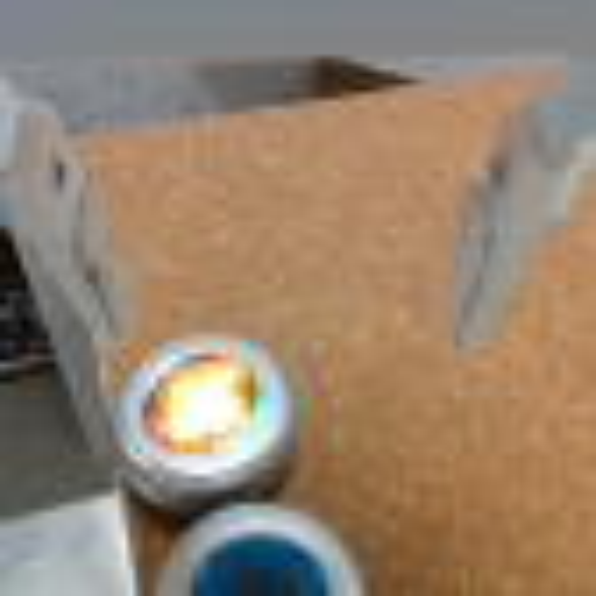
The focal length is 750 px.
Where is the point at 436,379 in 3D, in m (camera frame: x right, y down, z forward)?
(0.058, 0.035, 0.327)

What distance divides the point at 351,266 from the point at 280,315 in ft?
0.152

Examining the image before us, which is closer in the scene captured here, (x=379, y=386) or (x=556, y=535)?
(x=556, y=535)

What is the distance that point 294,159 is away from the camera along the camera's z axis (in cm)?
41.4

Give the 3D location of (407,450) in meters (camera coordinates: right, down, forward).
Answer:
(0.042, 0.062, 0.306)

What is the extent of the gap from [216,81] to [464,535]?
3.066 feet

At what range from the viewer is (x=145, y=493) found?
271 mm

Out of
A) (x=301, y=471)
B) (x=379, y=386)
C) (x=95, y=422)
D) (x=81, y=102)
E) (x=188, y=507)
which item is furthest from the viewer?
(x=95, y=422)

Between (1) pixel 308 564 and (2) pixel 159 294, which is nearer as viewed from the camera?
(1) pixel 308 564

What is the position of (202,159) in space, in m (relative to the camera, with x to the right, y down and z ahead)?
(-0.056, -0.077, 0.411)

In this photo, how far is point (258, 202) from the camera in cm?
39.2

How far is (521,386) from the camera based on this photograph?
326mm

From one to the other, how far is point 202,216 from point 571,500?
0.714 feet

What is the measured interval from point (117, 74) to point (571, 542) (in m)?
0.938

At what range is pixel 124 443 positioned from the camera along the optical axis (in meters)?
0.266

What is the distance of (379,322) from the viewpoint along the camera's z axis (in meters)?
0.346

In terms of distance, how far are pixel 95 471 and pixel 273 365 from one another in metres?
1.490

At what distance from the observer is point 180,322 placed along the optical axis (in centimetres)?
34.2

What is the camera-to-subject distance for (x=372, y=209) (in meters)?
0.391

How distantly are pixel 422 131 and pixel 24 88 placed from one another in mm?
761

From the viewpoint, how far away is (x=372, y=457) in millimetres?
303

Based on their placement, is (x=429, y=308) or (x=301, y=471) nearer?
(x=301, y=471)

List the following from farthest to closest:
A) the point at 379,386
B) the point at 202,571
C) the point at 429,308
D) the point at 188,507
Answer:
the point at 429,308, the point at 379,386, the point at 188,507, the point at 202,571
